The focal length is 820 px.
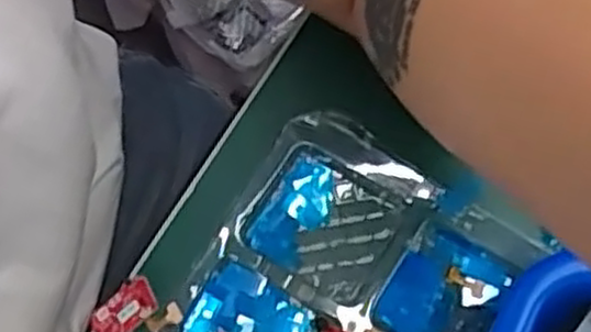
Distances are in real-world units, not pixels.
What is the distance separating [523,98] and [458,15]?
35 mm

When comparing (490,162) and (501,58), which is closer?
(501,58)

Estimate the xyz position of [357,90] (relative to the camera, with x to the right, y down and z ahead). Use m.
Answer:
(0.024, -0.030, 0.324)

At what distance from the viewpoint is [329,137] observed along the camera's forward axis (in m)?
0.299

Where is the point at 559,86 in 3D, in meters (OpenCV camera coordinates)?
(0.053, -0.016, 0.165)

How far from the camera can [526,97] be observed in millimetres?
176

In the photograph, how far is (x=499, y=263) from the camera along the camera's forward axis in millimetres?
300

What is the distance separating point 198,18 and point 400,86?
0.662 m

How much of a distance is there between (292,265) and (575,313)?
9.7 cm

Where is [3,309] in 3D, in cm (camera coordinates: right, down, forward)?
(-12.6, 6.2, 35.4)

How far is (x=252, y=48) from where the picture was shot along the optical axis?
86.5 centimetres

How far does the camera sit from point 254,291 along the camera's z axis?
0.979 feet

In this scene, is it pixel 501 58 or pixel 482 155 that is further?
pixel 482 155

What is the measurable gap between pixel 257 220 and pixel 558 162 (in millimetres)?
153

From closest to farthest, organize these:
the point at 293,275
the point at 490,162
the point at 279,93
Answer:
the point at 490,162, the point at 293,275, the point at 279,93

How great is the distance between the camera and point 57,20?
26.2cm

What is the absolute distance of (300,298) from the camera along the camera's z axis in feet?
0.977

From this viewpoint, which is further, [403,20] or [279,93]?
[279,93]

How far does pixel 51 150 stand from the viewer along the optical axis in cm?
28.5

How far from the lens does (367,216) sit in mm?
307

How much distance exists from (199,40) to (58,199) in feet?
1.925

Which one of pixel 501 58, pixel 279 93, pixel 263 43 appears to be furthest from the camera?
pixel 263 43
